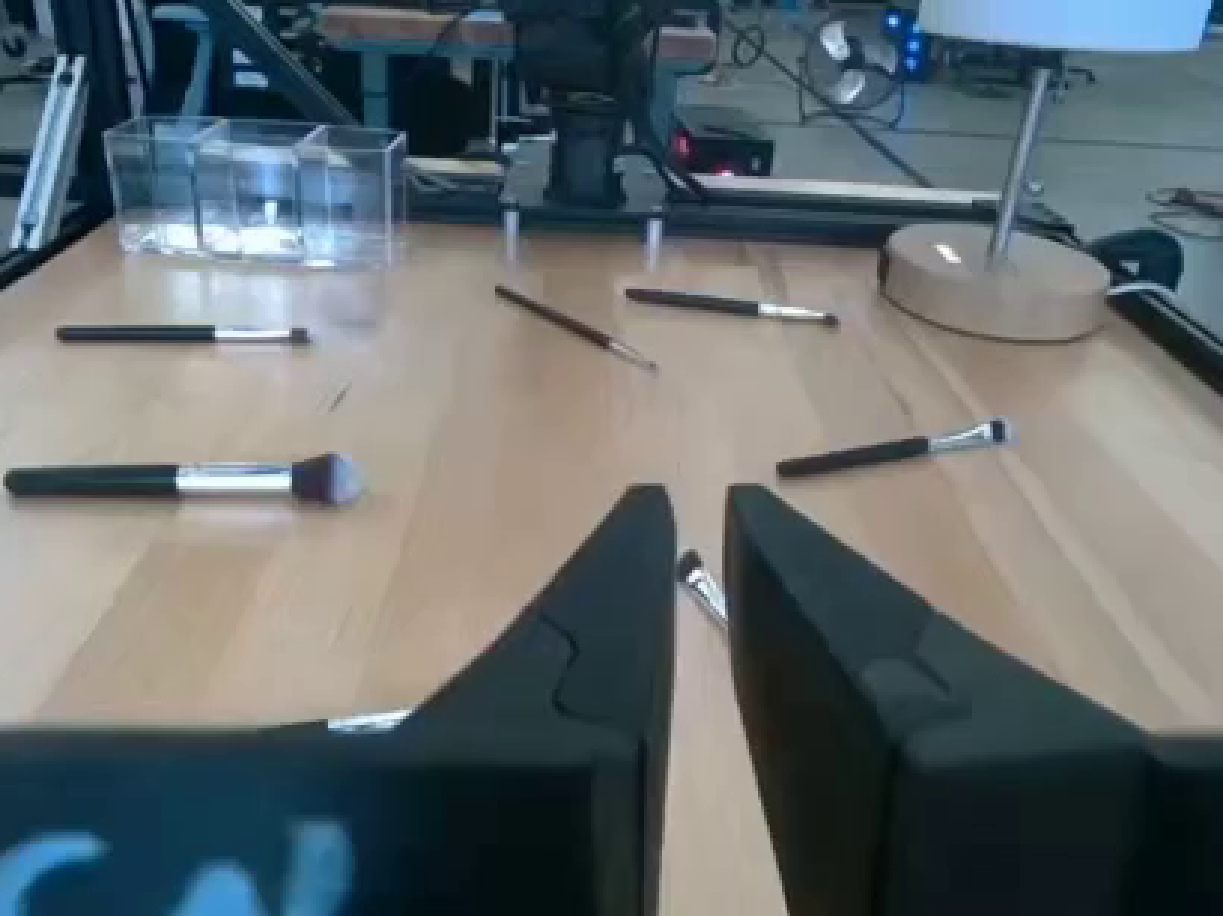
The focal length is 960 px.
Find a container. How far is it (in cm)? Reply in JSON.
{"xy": [258, 183], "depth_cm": 64.4}
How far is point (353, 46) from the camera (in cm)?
191.3
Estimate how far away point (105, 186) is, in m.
0.704
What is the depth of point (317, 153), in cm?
64.2
